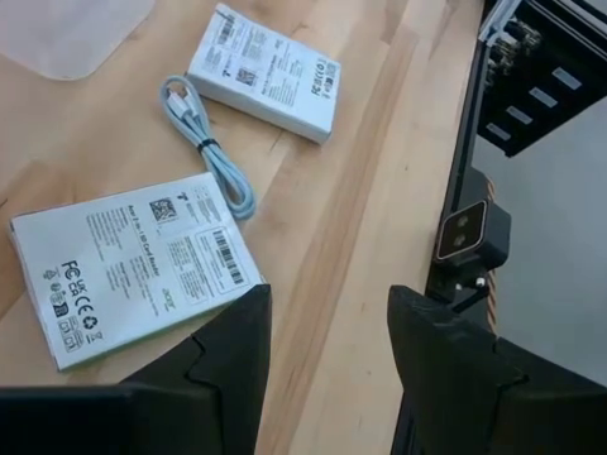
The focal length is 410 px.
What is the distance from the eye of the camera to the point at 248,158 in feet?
1.016

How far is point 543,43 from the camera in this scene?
583mm

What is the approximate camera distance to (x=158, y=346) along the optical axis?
0.236 m

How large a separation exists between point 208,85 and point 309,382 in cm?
22.4

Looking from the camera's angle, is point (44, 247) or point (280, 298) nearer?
point (44, 247)

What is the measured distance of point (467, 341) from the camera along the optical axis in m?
0.073

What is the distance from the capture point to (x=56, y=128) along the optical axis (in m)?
0.266

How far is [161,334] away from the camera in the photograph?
23.8cm

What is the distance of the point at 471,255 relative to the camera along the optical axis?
292 mm

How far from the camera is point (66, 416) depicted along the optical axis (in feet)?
0.112

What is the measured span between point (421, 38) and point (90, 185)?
36.8 cm

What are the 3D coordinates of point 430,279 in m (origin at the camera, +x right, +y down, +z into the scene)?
(0.099, 0.041, 0.322)

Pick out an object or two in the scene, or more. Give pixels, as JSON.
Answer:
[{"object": "pale grey cable", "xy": [209, 145]}]

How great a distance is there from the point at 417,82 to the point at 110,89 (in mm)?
286

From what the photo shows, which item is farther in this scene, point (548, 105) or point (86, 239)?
point (548, 105)

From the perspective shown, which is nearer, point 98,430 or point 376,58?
point 98,430

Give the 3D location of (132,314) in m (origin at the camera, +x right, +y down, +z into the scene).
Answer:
(-0.098, 0.049, 0.229)

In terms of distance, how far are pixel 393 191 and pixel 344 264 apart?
8.7 cm
